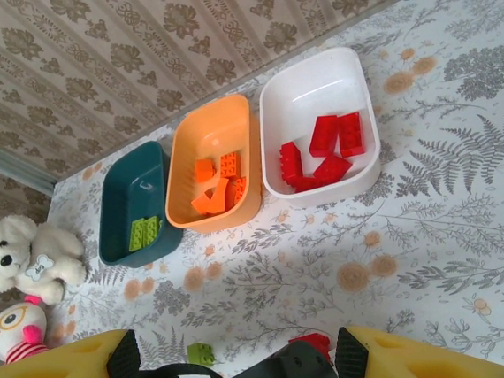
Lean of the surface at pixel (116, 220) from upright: 7 deg
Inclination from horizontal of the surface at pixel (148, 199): 0 deg
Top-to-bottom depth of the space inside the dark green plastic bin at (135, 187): 2.4 inches
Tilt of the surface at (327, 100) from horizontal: 4 deg
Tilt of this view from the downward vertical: 41 deg
